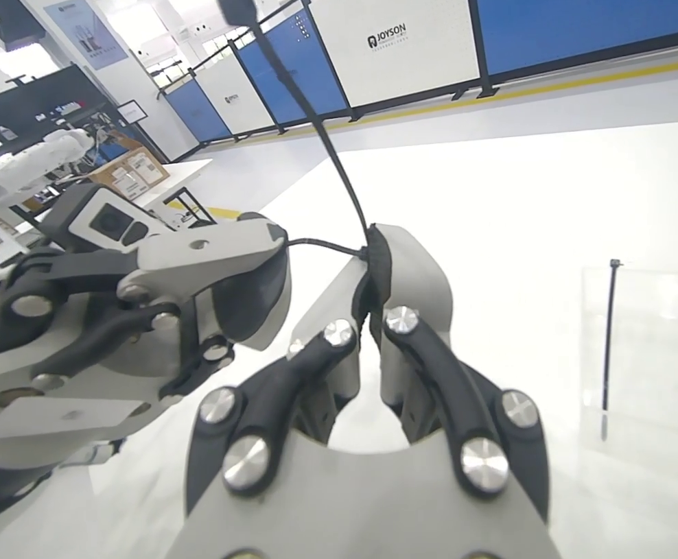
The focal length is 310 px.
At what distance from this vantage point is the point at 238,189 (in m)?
2.715

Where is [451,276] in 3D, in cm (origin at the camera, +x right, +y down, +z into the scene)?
(10.9, -0.4, 28.2)

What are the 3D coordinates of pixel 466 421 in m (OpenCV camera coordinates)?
(0.027, 0.029, 0.062)

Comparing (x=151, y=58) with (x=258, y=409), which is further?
(x=151, y=58)

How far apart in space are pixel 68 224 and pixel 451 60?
238.6 cm

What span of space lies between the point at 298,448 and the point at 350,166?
0.549 meters

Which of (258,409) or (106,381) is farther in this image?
(106,381)

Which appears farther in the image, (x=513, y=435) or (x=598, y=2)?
(x=598, y=2)

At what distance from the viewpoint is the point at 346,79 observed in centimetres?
238.5

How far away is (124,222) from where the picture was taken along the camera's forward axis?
212 millimetres

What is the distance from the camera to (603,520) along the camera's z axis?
0.138 metres

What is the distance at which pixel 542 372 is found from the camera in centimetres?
19.0

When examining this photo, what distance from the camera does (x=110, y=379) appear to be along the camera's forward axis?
0.138m

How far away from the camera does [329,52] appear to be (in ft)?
7.514

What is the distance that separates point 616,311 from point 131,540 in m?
0.385

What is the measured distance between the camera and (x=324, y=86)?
8.475 feet

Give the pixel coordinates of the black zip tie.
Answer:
[315,117]

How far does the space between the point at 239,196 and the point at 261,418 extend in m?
2.737
